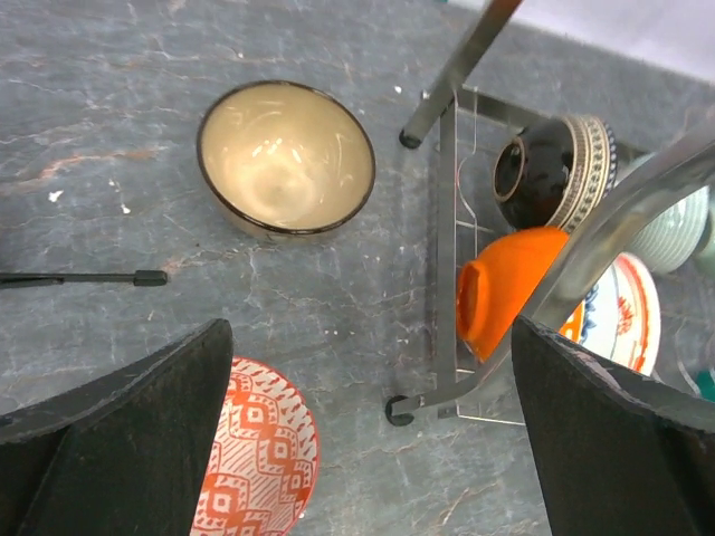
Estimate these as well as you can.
Q: In this picture, how far from the camera is the spot at 369,126?
A: 469 millimeters
Q: Estimate how far from the lens the dark bowl at 549,168 is.
A: 357 millimeters
Q: Let me know whether the red patterned bowl at 257,452 is farther from the camera than 100 millimeters. (Y/N)
A: Y
Q: What's the distance to the tan bowl at 287,160 from the camera position?
A: 407 millimeters
Q: Of the spot at 352,35 and the spot at 222,340, which has the smaller depth?
A: the spot at 222,340
